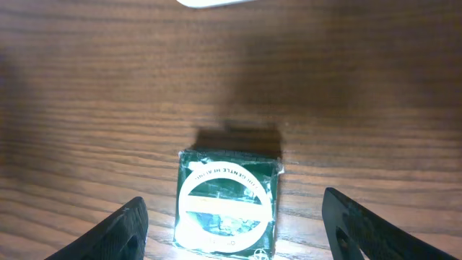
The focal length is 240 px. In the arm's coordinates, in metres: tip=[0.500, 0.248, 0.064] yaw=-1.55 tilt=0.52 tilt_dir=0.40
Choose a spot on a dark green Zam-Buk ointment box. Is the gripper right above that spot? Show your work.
Dark green Zam-Buk ointment box: pixel (227, 195)
Going straight down, the gripper lands at: (241, 196)
Offset right in the image ≈ -0.008 m
Offset up in the image ≈ 0.000 m
Image right, in the arm's axes = (cos(yaw), sin(yaw)) = (cos(-1.55), sin(-1.55)) = (0.021, -1.000)
Image up, in the arm's axes = (-sin(yaw), cos(yaw)) = (1.000, 0.021)
Move = offset right × image right + offset up × image up = -0.008 × (0.021, -1.000) + 0.000 × (1.000, 0.021) = (0.000, 0.008) m
Target = tip + move = (0.500, 0.248) + (0.000, 0.008) = (0.500, 0.256) m
Length of the move = √(0.000² + 0.008²) = 0.008 m
Lined up (within 0.02 m)? 0.008 < 0.02, so yes
